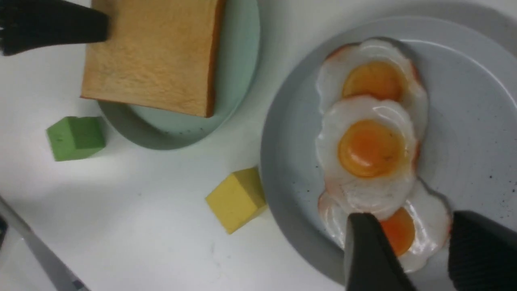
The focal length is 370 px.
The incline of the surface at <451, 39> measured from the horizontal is 46 deg.
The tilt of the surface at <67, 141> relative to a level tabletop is 3 deg.
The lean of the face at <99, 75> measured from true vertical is 88 deg.
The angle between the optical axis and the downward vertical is 26 deg.
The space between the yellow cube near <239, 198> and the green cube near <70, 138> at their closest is 6 inches.
